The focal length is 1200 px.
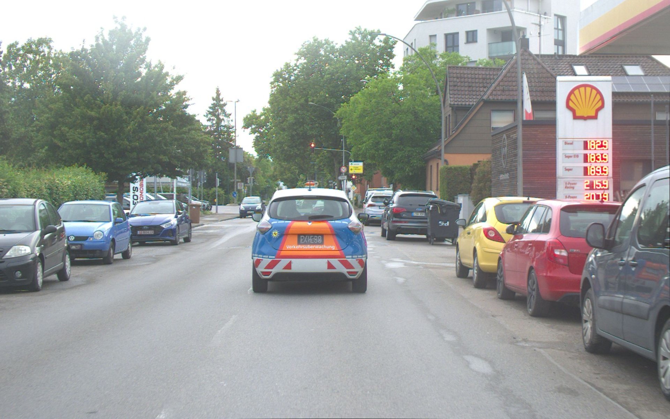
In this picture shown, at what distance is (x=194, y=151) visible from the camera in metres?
53.0

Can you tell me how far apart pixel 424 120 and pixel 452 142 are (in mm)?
8710

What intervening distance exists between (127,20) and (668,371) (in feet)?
155

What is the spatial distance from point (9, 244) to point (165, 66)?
115ft

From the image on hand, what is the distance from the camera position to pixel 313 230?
1687cm

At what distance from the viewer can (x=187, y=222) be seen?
124 feet

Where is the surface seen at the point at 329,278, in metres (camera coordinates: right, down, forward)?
(-0.04, 1.02, 16.80)

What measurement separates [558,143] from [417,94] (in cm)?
3521

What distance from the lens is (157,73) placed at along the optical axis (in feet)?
167

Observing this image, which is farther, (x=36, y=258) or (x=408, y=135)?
(x=408, y=135)

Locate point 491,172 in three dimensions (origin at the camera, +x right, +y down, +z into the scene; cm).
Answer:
(735, -150, 5531)

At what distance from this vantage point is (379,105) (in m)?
72.4

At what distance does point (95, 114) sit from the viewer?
50.1m

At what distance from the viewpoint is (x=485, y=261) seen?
19375 mm

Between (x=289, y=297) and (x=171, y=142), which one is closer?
(x=289, y=297)

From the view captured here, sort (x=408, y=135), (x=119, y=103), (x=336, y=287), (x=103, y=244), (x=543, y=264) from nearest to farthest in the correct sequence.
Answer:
(x=543, y=264) → (x=336, y=287) → (x=103, y=244) → (x=119, y=103) → (x=408, y=135)

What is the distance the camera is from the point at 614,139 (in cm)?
3719

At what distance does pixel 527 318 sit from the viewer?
48.3 ft

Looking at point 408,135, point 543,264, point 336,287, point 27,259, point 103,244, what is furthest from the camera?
point 408,135

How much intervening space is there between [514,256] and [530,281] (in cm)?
139

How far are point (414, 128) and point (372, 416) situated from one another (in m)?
63.9

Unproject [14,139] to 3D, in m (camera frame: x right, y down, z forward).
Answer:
(-10.36, -2.12, 38.88)

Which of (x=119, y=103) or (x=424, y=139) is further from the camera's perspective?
(x=424, y=139)
